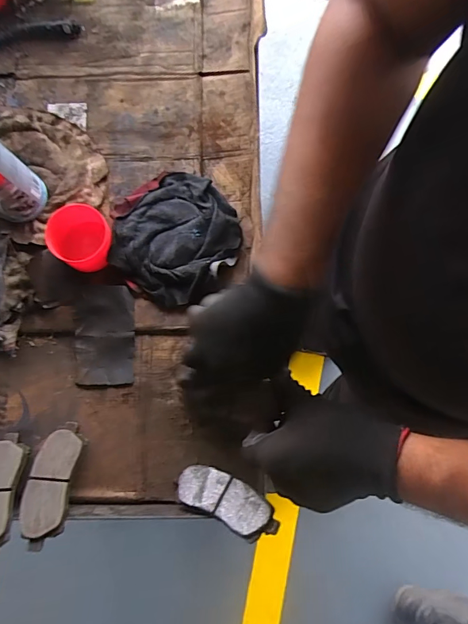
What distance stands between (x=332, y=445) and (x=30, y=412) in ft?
1.177

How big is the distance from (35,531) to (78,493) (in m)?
0.059

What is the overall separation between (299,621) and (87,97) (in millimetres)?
1476

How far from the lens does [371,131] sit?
303 millimetres

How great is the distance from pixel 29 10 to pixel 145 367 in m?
0.532

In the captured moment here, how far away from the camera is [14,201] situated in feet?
1.502

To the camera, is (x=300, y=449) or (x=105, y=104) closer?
(x=300, y=449)

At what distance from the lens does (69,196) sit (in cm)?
50.5

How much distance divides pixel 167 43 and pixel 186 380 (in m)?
0.447

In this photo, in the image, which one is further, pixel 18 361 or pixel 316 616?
pixel 316 616

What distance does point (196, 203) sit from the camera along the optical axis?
19.22 inches

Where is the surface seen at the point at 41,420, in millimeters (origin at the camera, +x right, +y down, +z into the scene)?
(-230, 129, 479)

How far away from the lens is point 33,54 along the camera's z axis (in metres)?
0.550

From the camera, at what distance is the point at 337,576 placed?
4.340 ft

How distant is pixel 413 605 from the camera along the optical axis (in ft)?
3.605

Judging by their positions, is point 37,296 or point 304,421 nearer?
point 304,421

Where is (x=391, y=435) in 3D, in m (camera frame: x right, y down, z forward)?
(0.125, 0.098, 0.319)

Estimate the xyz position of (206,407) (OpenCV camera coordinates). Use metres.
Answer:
(-0.030, 0.103, 0.436)

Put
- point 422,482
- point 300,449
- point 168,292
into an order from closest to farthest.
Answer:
point 422,482
point 300,449
point 168,292

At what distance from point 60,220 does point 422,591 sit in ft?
4.507

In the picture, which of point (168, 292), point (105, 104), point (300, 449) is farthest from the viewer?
point (105, 104)

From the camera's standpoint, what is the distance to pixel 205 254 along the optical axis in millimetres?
474

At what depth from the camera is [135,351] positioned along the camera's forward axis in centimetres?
48.2
